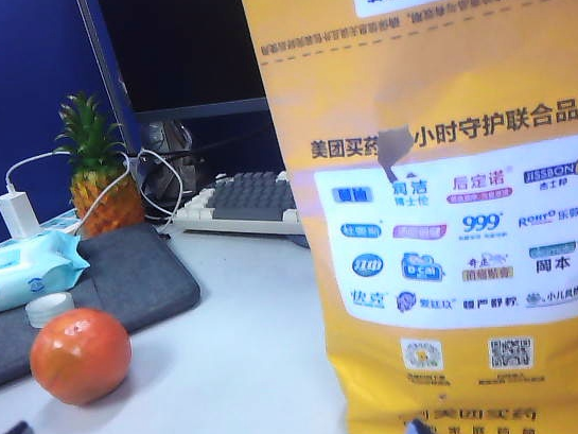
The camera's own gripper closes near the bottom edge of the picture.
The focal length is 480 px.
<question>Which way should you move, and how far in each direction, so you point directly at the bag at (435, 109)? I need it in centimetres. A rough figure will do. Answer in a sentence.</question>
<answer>To aim the arm at the bag at (435, 109), jog it 7 cm right and 3 cm up.</answer>
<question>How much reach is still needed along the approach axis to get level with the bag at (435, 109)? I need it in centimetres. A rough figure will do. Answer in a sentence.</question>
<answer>In the pointing direction, the distance still to close between the jaws and the bag at (435, 109) is 13 cm.</answer>
